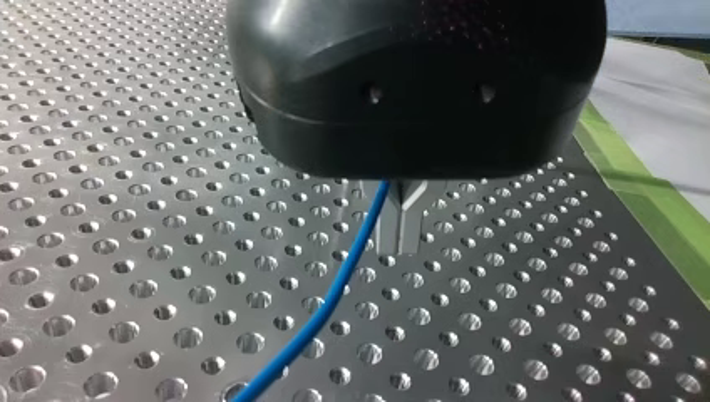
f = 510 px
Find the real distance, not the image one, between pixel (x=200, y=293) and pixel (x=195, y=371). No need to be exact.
34 millimetres
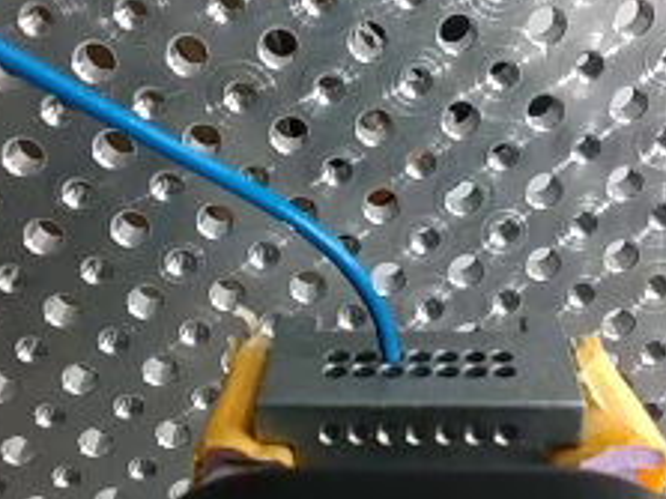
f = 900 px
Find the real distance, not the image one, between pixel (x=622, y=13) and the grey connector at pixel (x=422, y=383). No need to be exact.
122 millimetres
